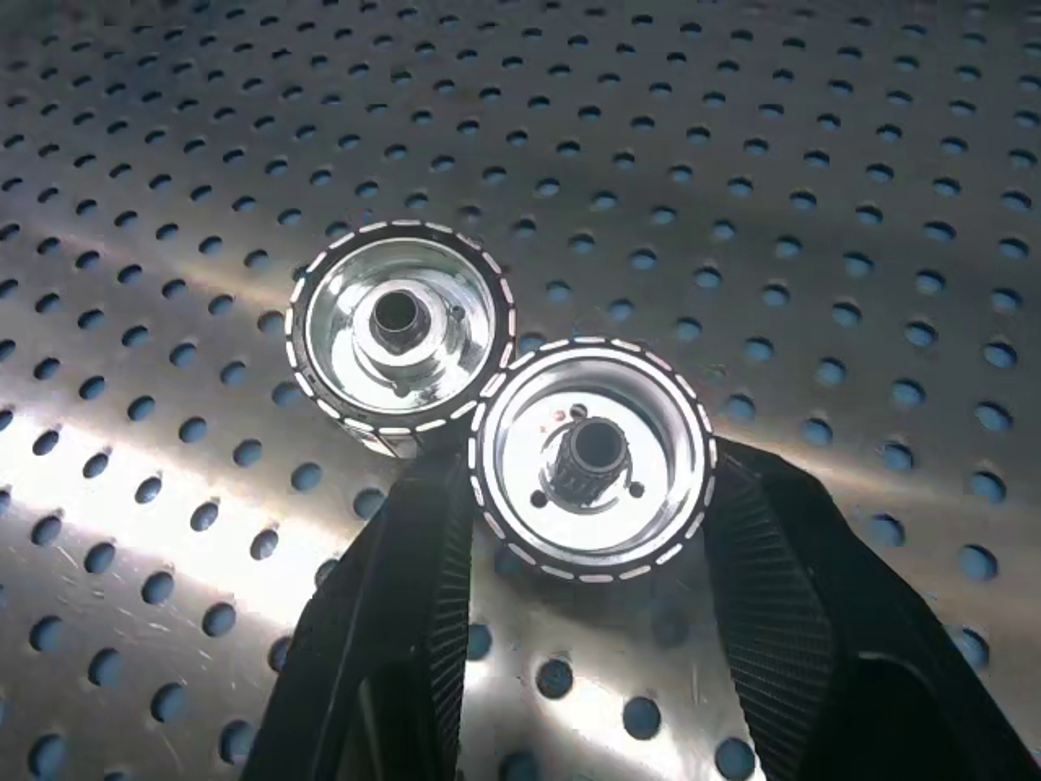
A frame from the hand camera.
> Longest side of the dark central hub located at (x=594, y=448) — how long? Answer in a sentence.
Measured end to end, the dark central hub located at (x=594, y=448) is approximately 0.014 meters.
